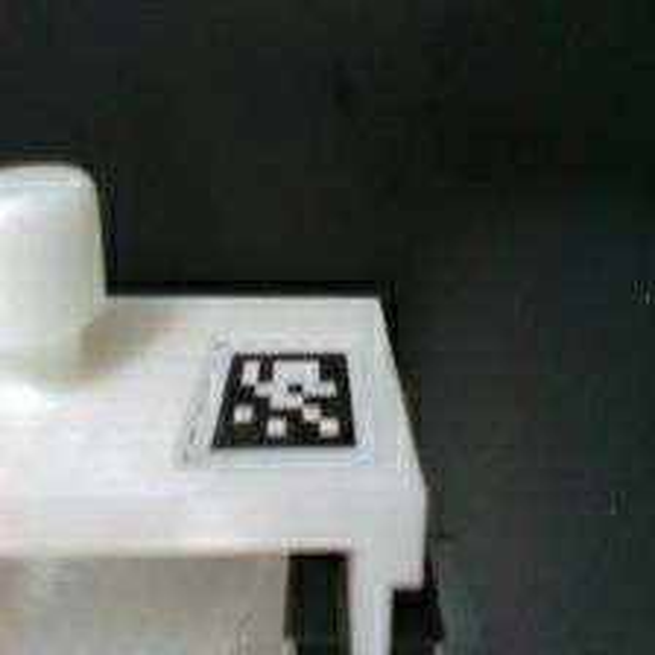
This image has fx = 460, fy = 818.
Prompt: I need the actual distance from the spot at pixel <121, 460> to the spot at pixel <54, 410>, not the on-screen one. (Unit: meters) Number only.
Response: 0.015

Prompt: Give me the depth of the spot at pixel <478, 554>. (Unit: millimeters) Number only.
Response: 111

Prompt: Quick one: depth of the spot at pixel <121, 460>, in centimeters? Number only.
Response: 6.0

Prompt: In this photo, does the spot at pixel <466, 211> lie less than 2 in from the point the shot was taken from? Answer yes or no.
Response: no

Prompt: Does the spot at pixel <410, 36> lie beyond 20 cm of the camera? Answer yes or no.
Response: no

